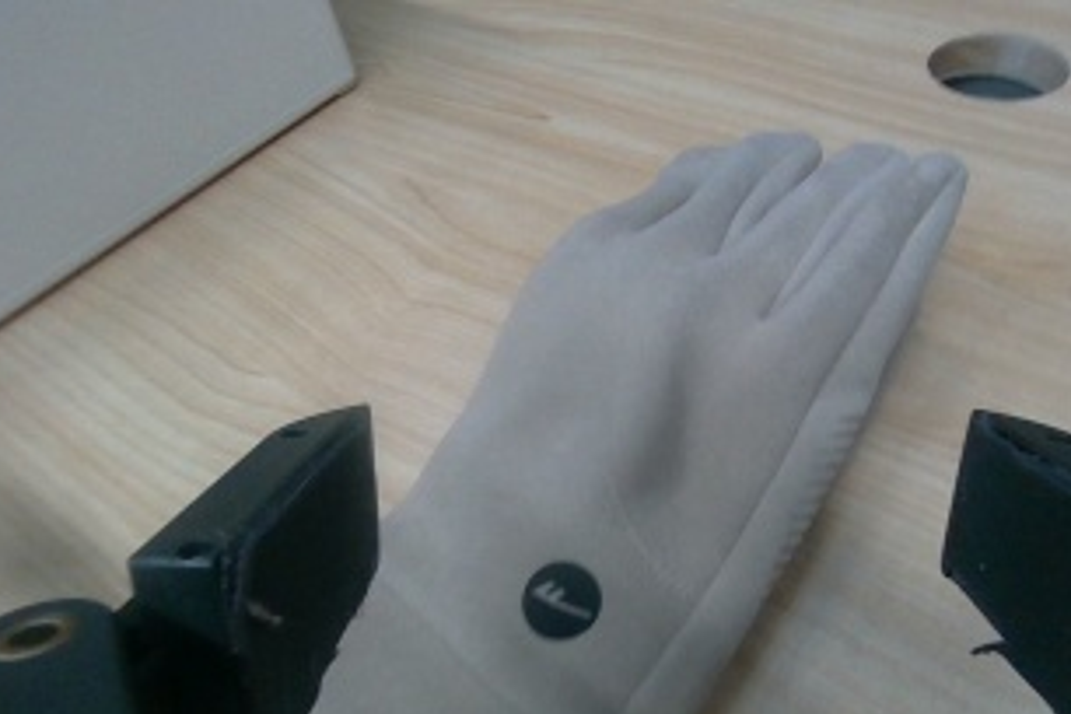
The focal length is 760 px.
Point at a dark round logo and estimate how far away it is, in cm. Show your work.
Location: (558, 600)
Edge pixels: (534, 574), (586, 626)
Size in pixels = √((586 − 534)² + (626 − 574)²) = 74 px
True size ≈ 1.4 cm
Distance = focal length × true size / size in pixels = 760 × 1.4 / 74 = 14.4 cm
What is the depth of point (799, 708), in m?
0.158
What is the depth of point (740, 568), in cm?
15.0
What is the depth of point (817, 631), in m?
0.167
